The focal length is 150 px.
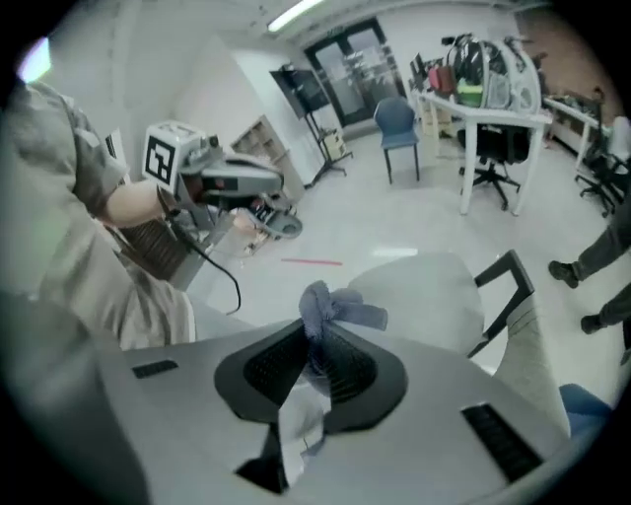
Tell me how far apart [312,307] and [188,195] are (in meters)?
0.216

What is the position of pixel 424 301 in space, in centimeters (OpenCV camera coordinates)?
(32.5, 15.8, 37.9)

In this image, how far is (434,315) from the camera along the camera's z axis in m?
0.343

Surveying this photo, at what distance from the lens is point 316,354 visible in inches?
3.90

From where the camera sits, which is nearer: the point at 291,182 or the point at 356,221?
the point at 356,221

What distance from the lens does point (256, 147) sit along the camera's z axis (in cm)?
202.1

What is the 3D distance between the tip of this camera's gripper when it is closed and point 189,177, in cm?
22.3

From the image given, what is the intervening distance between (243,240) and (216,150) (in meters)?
2.287

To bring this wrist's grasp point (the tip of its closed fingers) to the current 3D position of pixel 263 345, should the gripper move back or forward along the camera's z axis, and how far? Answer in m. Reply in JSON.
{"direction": "back", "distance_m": 0.037}

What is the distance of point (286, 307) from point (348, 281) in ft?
1.779

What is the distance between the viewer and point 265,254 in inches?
69.38

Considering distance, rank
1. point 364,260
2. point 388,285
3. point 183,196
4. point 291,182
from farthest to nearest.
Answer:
point 291,182
point 364,260
point 388,285
point 183,196

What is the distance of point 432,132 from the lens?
1735 millimetres

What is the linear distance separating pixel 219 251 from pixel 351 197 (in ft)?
7.538

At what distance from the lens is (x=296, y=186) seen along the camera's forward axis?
2.296 m

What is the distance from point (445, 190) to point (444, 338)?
140.7cm

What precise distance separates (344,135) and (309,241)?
3.438 metres

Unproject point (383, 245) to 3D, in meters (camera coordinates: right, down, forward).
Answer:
(0.518, -0.030, 1.105)

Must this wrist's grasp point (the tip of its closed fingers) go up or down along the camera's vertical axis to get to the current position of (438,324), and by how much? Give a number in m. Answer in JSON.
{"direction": "down", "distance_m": 0.158}

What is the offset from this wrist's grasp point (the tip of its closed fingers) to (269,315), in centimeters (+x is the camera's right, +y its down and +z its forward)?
(-38.8, 50.8, 107.0)

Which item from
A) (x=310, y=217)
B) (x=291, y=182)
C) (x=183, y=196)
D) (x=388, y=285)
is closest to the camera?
(x=183, y=196)

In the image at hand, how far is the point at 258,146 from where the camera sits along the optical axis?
1.993 meters

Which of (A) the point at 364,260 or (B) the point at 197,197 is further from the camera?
(A) the point at 364,260

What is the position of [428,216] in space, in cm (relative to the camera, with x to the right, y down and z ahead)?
(91.2, -26.4, 103.8)

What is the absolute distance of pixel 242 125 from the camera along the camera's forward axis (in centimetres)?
181.8

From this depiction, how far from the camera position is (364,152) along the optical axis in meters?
2.384

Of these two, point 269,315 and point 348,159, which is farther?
point 348,159
